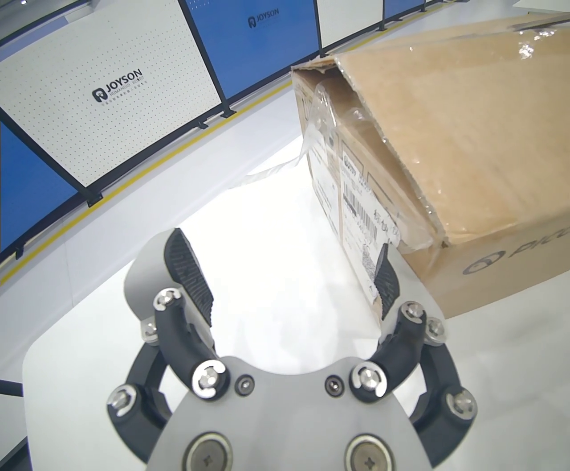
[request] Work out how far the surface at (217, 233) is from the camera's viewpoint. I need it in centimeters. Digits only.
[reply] 33.0
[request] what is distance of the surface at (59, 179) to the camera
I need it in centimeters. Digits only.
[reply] 154.5
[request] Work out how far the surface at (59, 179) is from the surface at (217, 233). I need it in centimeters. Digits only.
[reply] 213.9
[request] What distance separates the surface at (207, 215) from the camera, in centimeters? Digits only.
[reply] 35.9
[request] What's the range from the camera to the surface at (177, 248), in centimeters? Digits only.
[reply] 10.6
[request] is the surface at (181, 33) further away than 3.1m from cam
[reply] No.
